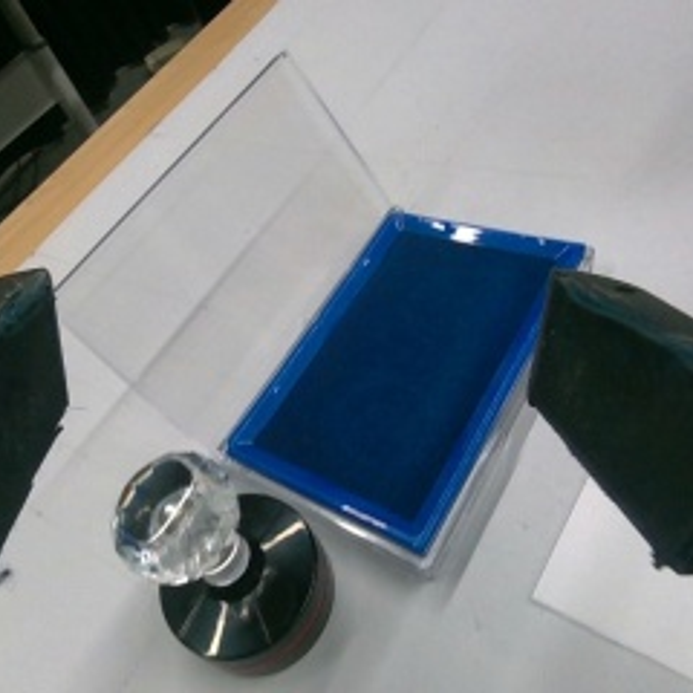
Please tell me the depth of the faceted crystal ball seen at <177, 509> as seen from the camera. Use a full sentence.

The distance between the lens and the faceted crystal ball seen at <177, 509> is 15.6 cm.

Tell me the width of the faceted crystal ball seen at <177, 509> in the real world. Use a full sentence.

Side to side, the width of the faceted crystal ball seen at <177, 509> is about 3.1 cm.

